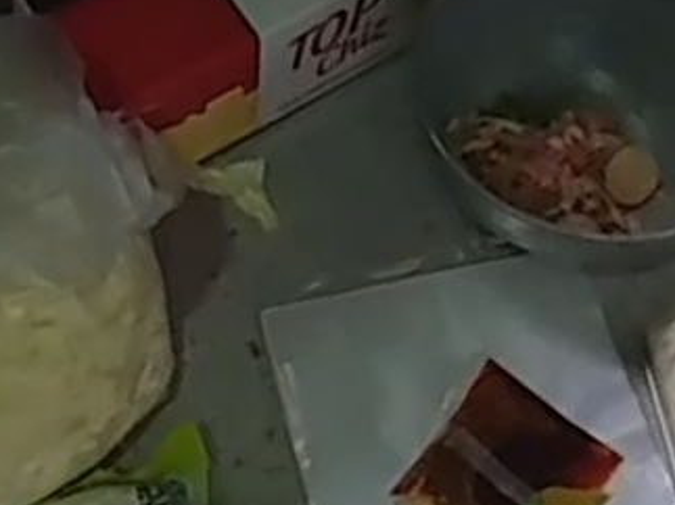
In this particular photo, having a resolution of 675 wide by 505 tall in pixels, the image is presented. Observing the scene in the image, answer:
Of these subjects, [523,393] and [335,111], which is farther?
[335,111]

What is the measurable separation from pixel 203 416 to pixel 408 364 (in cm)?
9.5

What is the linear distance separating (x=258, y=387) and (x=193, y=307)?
51 millimetres

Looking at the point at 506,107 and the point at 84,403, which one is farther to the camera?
the point at 506,107

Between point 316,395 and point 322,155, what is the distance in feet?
0.408

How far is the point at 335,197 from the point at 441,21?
0.102 m

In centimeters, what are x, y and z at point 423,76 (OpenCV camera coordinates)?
(4.2, -8.7, 62.9)

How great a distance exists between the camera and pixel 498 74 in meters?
0.628

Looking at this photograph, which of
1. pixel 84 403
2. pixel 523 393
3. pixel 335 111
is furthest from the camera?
pixel 335 111

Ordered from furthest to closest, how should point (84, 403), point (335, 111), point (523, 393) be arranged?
point (335, 111) > point (523, 393) > point (84, 403)

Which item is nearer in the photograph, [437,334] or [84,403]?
[84,403]

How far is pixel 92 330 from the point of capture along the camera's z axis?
0.519 m

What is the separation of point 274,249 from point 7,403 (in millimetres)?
164

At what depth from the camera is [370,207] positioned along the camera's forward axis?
0.618 metres

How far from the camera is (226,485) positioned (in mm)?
560

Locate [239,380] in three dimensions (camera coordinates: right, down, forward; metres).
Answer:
(-0.044, 0.058, 0.578)

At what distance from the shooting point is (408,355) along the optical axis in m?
0.581

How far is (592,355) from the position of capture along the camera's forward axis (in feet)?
1.924

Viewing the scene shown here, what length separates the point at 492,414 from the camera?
1.833 ft

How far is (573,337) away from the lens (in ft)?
1.935

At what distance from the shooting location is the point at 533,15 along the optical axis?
626 millimetres

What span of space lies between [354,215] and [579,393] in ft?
0.439

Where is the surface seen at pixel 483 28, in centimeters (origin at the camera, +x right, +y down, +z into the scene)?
(7.2, -11.1, 62.8)
